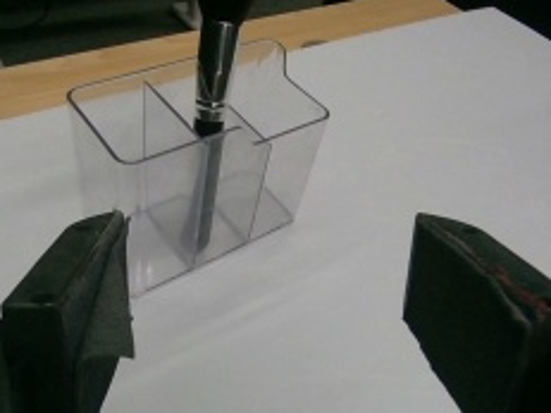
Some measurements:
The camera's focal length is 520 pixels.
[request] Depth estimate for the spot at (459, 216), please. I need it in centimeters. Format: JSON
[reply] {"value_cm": 38.6}
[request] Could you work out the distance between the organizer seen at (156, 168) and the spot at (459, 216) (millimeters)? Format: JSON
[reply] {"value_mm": 246}
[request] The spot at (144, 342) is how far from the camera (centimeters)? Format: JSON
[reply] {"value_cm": 26.6}
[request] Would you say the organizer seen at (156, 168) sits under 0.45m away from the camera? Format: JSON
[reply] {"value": true}
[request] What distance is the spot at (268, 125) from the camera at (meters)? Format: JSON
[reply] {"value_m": 0.328}
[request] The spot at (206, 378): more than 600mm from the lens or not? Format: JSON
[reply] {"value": false}
